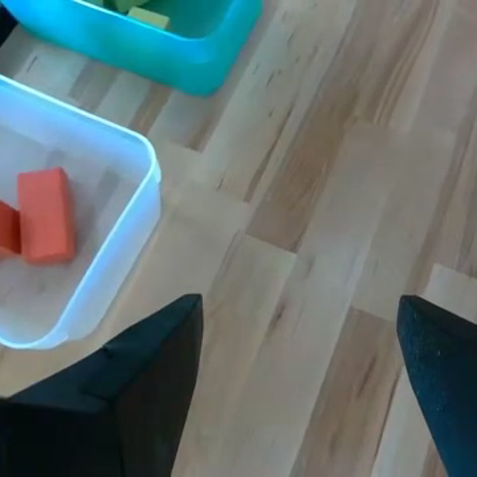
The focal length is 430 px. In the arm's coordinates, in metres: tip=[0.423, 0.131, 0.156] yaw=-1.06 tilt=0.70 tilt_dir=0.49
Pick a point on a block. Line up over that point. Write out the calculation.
Block: at (44, 192)
Where the gripper would land: (283, 365)
Gap right in the picture ≈ -0.152 m
Gap up in the picture ≈ 0.105 m
Picture right, in the arm's axes = (cos(yaw), sin(yaw)) = (cos(-1.06), sin(-1.06)) = (0.489, -0.872)
Picture up, in the arm's axes = (-sin(yaw), cos(yaw)) = (0.872, 0.489)
Move = gap right × picture right + gap up × picture up = -0.152 × (0.489, -0.872) + 0.105 × (0.872, 0.489) = (0.017, 0.184) m
Target = tip + move = (0.423, 0.131) + (0.017, 0.184) = (0.440, 0.315) m
Length of the move = √(0.017² + 0.184²) = 0.185 m
Already lined up (within 0.02 m)? 0.185 ≥ 0.02, so no
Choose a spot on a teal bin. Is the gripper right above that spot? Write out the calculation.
Teal bin: at (184, 57)
Where the gripper would land: (283, 365)
Gap right in the picture ≈ -0.063 m
Gap up in the picture ≈ 0.189 m
Picture right, in the arm's axes = (cos(yaw), sin(yaw)) = (cos(-1.06), sin(-1.06)) = (0.489, -0.872)
Picture up, in the arm's axes = (-sin(yaw), cos(yaw)) = (0.872, 0.489)
Move = gap right × picture right + gap up × picture up = -0.063 × (0.489, -0.872) + 0.189 × (0.872, 0.489) = (0.134, 0.147) m
Target = tip + move = (0.423, 0.131) + (0.134, 0.147) = (0.557, 0.278) m
Length of the move = √(0.134² + 0.147²) = 0.199 m
Lined up (within 0.02 m)? 0.199 ≥ 0.02, so no
